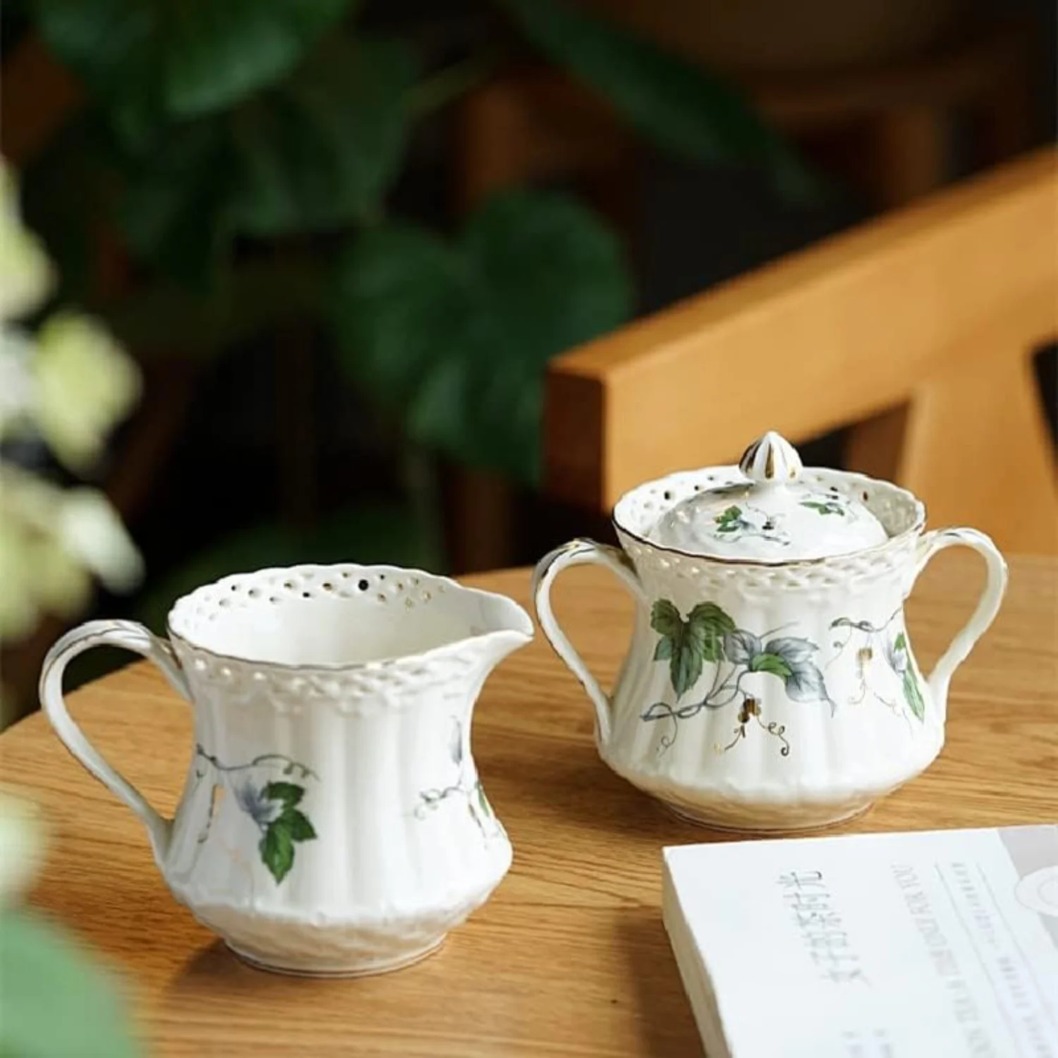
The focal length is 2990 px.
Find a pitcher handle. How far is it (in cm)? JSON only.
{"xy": [73, 731], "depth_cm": 78.7}
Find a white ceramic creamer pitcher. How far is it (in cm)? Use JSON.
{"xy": [319, 759], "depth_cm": 74.3}
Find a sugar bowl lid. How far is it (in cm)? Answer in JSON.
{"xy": [769, 513], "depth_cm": 82.7}
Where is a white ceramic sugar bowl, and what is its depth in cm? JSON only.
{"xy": [769, 639], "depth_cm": 81.7}
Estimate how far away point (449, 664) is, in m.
0.743
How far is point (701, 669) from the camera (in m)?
0.823
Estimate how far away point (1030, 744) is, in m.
0.908
